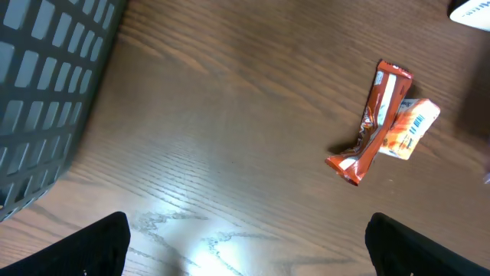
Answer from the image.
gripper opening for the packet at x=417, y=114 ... 36 mm
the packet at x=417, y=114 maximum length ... 77 mm
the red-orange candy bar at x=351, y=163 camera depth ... 312 mm
